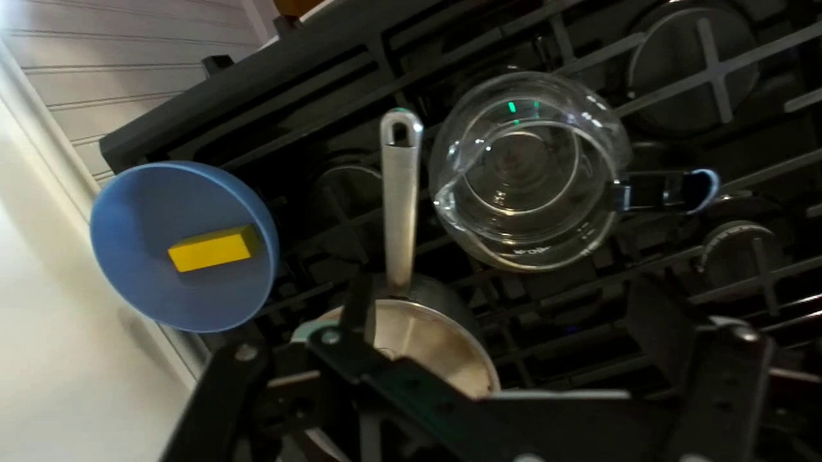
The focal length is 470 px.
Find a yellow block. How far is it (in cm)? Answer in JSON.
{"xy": [227, 246], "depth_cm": 46.1}
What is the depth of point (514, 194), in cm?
45.0
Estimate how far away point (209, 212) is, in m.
0.474
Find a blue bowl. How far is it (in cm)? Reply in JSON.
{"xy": [169, 201], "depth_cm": 46.2}
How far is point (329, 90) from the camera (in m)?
0.444
